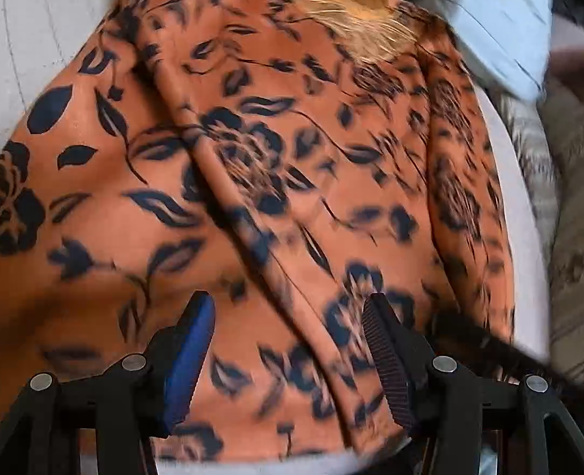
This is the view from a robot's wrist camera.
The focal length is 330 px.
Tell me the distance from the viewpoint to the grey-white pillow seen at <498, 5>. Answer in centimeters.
36.1
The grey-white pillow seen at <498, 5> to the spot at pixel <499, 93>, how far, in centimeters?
21.4
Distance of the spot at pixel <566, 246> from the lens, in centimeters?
45.7
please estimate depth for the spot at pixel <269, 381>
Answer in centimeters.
15.9
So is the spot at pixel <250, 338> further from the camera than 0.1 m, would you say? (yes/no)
Yes
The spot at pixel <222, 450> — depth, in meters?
0.151
